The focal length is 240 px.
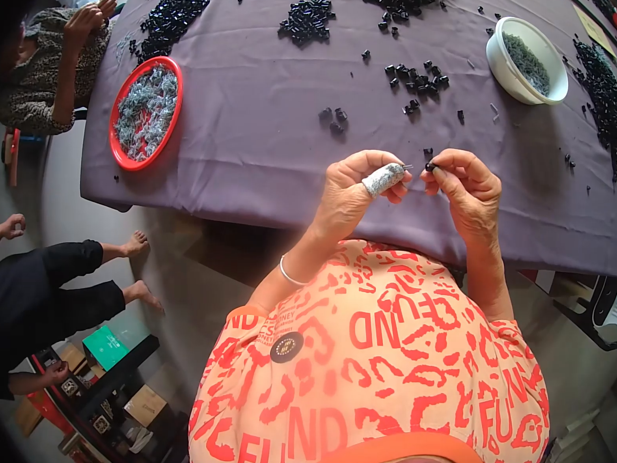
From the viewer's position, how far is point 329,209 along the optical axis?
0.262 meters

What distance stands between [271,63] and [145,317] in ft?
5.091

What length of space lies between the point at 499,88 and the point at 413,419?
0.470 meters

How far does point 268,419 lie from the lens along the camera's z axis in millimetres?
150

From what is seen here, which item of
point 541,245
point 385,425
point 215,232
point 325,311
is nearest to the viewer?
point 385,425

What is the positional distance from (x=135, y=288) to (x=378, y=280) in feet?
4.235

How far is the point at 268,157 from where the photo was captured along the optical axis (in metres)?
0.365

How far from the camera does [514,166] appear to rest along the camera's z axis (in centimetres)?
28.3

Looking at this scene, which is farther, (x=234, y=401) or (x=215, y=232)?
(x=215, y=232)

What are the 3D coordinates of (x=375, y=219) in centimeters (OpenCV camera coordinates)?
(9.8, -1.8, 34.7)

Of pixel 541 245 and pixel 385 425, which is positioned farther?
pixel 541 245

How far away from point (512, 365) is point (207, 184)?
0.498 m

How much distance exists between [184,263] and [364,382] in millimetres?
1087

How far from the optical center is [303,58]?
1.036ft

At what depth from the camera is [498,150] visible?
28.6 cm

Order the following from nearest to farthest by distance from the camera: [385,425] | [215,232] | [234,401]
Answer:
[385,425], [234,401], [215,232]

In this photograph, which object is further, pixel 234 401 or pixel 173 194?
pixel 173 194

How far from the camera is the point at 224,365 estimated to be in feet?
0.713

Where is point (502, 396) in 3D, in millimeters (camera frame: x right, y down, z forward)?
(166, 143, 121)

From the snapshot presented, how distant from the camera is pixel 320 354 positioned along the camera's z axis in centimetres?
18.7

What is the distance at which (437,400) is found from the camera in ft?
0.415

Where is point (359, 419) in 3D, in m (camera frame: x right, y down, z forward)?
(0.034, 0.133, 0.131)

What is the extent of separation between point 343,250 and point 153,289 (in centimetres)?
123.8
